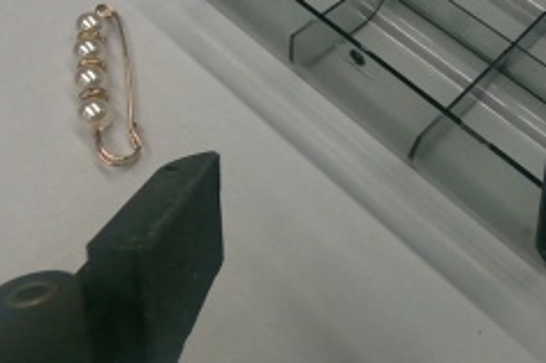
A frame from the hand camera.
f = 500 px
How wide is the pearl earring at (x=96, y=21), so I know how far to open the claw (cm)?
About 2.0 cm
